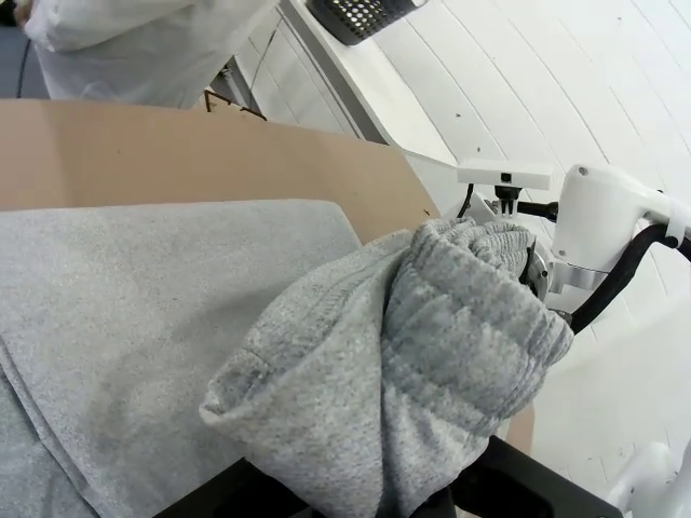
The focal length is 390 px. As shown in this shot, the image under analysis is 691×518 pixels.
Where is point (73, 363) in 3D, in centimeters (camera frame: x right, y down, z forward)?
(-11.4, 4.2, 13.4)

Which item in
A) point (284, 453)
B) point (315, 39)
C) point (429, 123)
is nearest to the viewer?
point (284, 453)

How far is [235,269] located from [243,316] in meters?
0.032

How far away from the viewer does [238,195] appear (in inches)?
10.81

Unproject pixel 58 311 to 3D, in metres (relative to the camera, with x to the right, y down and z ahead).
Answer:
(-0.125, 0.021, 0.138)

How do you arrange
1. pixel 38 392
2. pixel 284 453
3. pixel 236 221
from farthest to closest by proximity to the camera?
pixel 236 221
pixel 38 392
pixel 284 453

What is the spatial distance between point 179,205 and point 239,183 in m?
0.066

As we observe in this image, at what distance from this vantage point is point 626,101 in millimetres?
1226

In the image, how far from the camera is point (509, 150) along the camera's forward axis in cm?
148.2

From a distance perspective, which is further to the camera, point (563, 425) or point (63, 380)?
point (563, 425)

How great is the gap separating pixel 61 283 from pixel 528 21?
5.958 ft

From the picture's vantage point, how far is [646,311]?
133.6 centimetres

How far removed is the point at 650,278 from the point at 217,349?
1.786 m

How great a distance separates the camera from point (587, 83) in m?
1.279

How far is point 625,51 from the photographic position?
1.162m

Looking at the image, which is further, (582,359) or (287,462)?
(582,359)

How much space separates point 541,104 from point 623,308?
0.946 meters

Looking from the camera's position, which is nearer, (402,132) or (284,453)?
(284,453)

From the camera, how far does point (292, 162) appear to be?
0.358 meters

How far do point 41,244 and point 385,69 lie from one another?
46.15 inches

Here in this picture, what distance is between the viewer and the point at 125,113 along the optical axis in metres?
0.219

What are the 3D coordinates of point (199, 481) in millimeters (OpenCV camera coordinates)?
(-67, 101, 152)

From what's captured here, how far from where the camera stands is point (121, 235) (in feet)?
0.599
